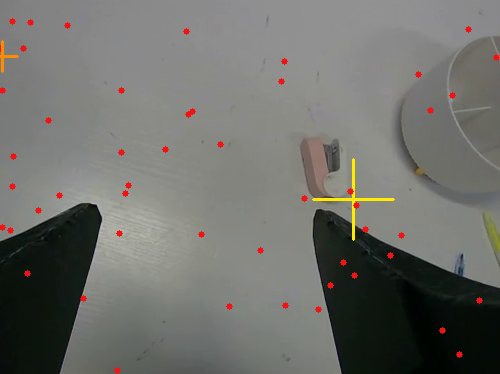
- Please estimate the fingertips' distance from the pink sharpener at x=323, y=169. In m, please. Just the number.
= 0.269
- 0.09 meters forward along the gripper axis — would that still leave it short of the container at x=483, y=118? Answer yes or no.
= yes
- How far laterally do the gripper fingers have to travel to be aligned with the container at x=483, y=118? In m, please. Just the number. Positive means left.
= -0.254
